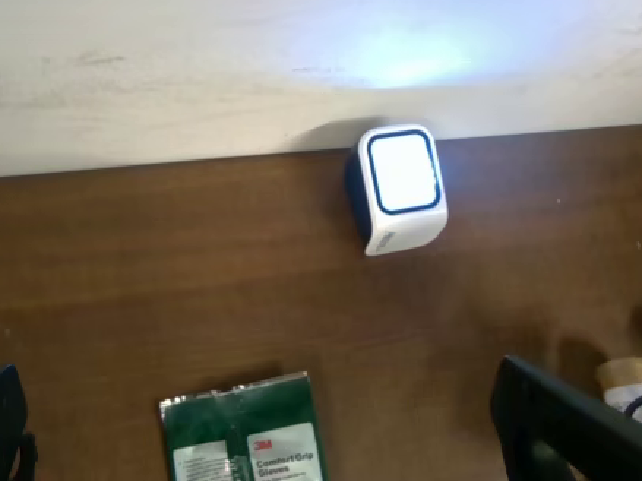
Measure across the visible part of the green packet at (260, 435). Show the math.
Real size ≈ 13.9 cm
Edges: (168, 452), (317, 426)
Apparent size = sqrt((317 - 168)^2 + (452 - 426)^2) = 151 px
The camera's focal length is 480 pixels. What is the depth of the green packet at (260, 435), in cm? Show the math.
Depth = focal length * real size / apparent size = 480 * 13.9 / 151 = 44.2 cm
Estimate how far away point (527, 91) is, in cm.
54.3
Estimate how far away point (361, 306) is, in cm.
51.5
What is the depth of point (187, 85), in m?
0.44
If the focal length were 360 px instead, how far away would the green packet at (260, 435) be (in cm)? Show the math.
Depth = focal length * real size / apparent size = 360 * 13.9 / 151 = 33.1 cm
